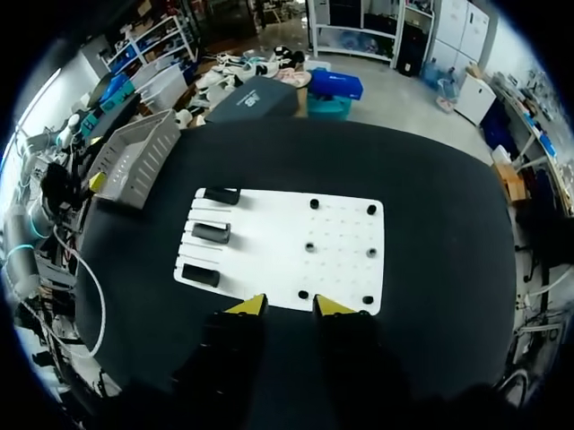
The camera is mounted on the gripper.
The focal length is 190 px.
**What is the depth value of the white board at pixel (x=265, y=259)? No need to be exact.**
~24 cm

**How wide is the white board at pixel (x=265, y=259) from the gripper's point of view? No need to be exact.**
~16 cm

